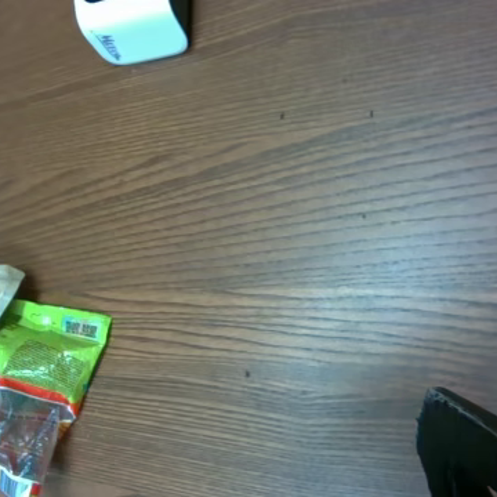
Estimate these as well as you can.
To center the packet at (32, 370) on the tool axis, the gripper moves 6 in to the left and 7 in down.
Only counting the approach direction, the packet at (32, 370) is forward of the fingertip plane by 9 in.
